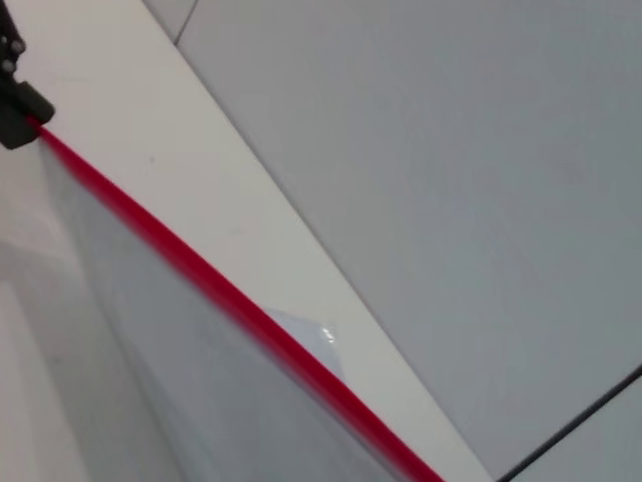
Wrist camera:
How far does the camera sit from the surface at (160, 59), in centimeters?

Estimated at 59.7 cm.

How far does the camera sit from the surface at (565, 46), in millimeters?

I'd say 400 mm.

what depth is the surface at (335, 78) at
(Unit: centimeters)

About 51.0 cm from the camera.

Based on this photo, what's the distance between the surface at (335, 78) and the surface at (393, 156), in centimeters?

Roughly 6.7 cm.

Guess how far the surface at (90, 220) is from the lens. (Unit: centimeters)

41.1 cm.

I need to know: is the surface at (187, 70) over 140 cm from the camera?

No.

